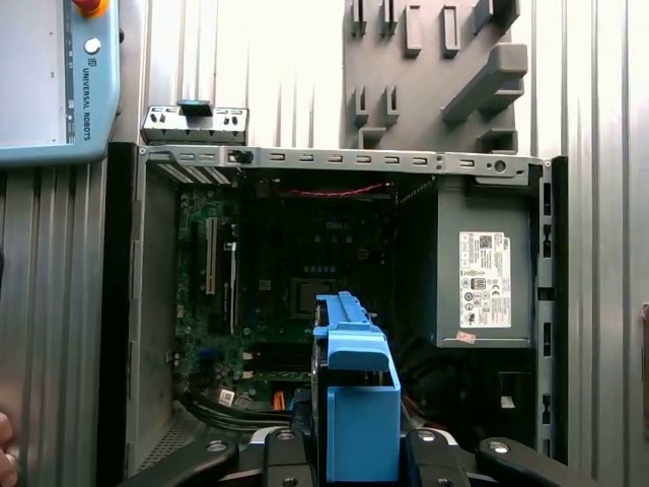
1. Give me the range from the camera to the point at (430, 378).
47.0 centimetres
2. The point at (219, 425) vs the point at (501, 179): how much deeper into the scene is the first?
6.7 centimetres
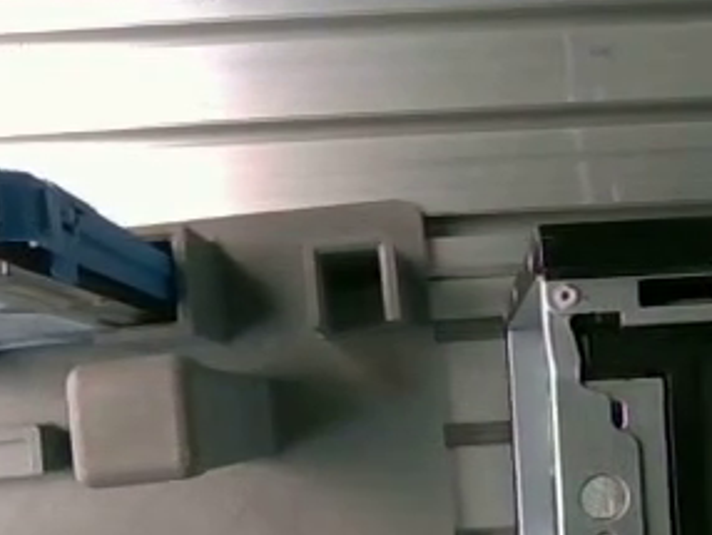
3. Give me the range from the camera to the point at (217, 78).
39.4 centimetres
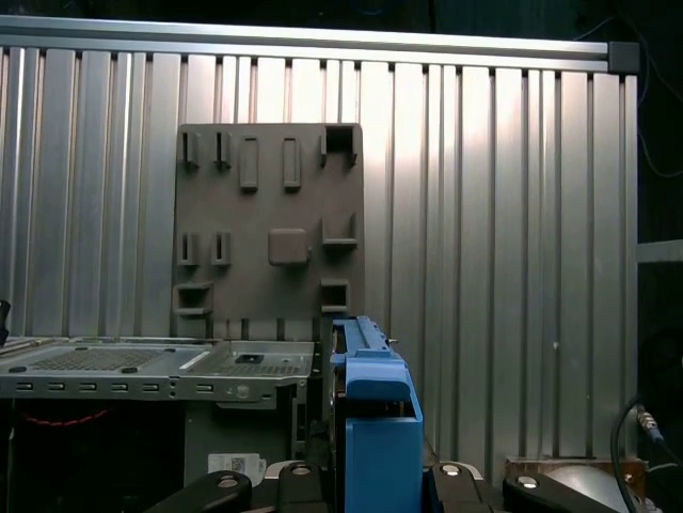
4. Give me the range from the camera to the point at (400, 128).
48.6 centimetres
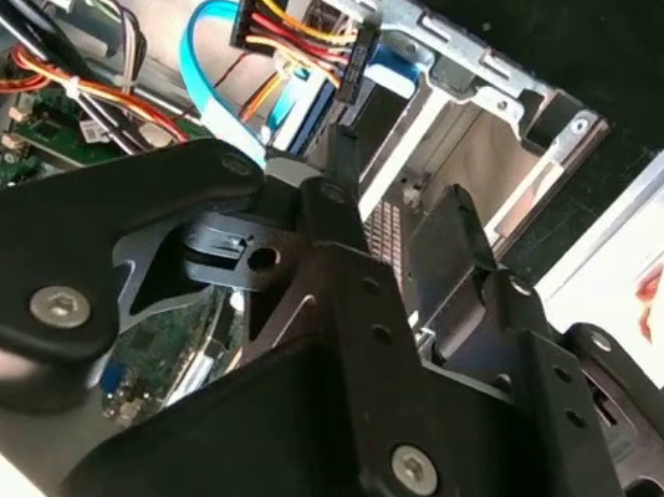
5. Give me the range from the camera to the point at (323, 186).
12.2 centimetres
